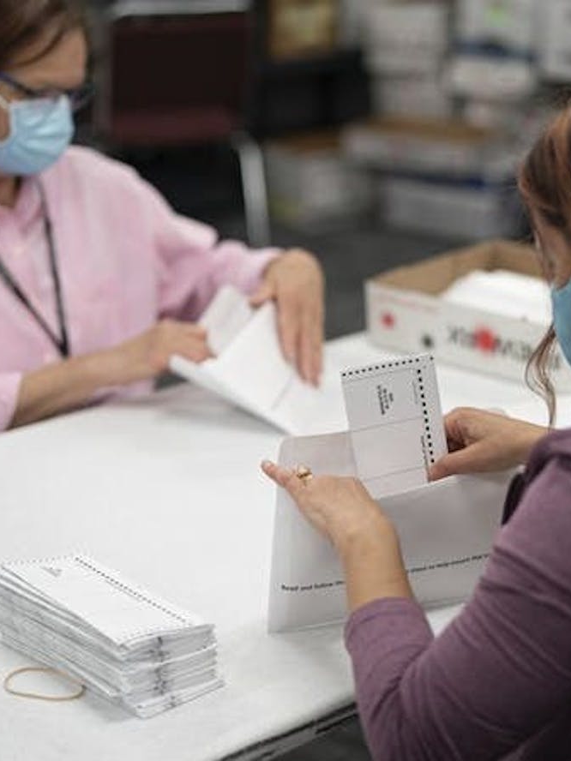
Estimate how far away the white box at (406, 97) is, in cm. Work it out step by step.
Edge pixels: (372, 98), (451, 98)
Physical span ≈ 26.7 cm
Span in the image = 451 - 372 = 79 px
Focal length ≈ 1630 px
Distance from the camera = focal length × physical span / span in the image = 1630 × 26.7 / 79 = 550.9 cm
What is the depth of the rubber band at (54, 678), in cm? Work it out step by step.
Edge pixels: (2, 680), (85, 690)
Physical span ≈ 7.6 cm
Span in the image = √((85 - 2)² + (690 - 680)²) = 84 px
Distance from the camera = focal length × physical span / span in the image = 1630 × 7.6 / 84 = 147.5 cm
